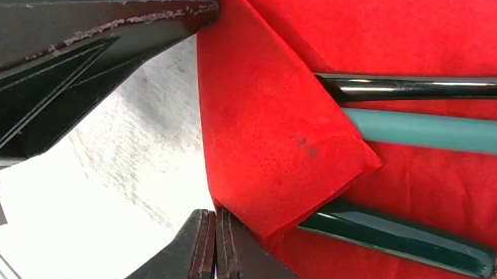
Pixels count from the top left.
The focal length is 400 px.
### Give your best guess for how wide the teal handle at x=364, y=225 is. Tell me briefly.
That'd be about 1.0 cm.

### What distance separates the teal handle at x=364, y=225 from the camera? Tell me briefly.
The teal handle at x=364, y=225 sits about 11.2 cm away.

